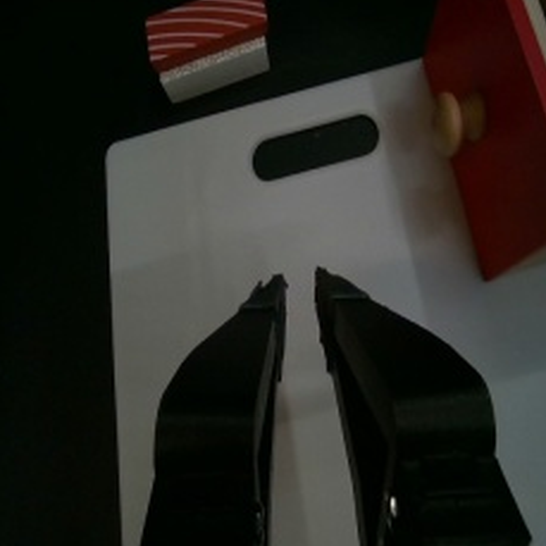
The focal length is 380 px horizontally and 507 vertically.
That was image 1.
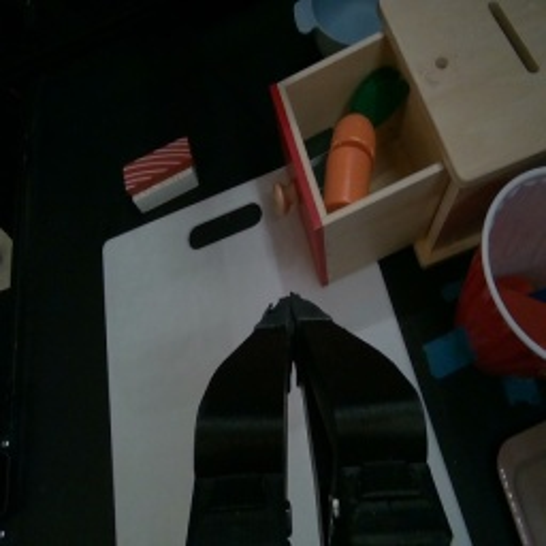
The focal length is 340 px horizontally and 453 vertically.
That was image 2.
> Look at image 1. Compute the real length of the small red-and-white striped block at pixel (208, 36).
Around 7.3 cm.
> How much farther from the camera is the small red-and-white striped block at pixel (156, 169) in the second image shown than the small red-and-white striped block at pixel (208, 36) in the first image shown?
12.9 cm.
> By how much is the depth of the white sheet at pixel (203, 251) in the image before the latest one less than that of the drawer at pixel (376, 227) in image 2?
4.0 cm.
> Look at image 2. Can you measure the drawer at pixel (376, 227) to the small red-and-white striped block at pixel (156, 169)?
Around 23.5 cm.
